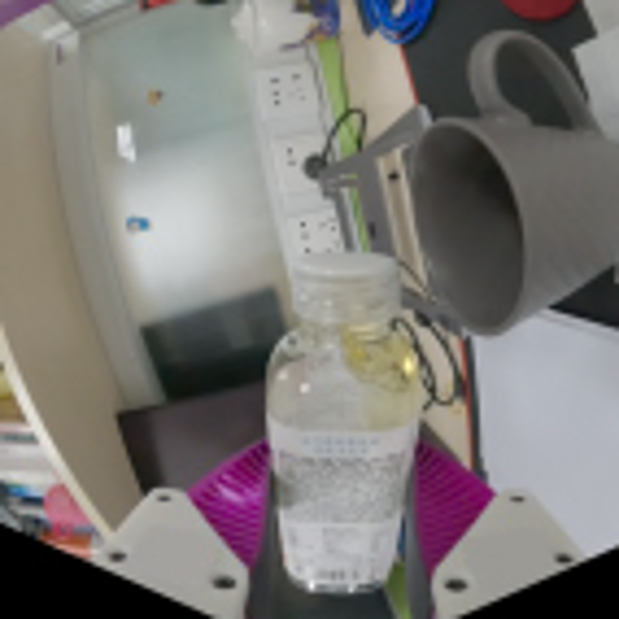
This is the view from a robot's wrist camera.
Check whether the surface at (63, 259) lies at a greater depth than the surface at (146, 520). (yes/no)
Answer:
Yes.
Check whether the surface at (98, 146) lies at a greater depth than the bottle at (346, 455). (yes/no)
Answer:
Yes.
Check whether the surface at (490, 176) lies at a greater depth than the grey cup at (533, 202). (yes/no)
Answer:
Yes.
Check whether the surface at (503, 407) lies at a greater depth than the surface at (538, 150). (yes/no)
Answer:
Yes.
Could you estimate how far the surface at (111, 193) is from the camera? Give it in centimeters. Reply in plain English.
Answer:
From the viewpoint of this photo, the surface at (111, 193) is 51.2 centimetres away.
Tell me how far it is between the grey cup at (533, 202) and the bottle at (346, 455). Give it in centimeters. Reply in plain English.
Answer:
The segment joining the grey cup at (533, 202) and the bottle at (346, 455) has a length of 9.2 centimetres.
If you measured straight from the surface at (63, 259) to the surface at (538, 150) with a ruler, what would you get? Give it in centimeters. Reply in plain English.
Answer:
Measured point to point, the surface at (63, 259) and the surface at (538, 150) are 57.1 centimetres apart.
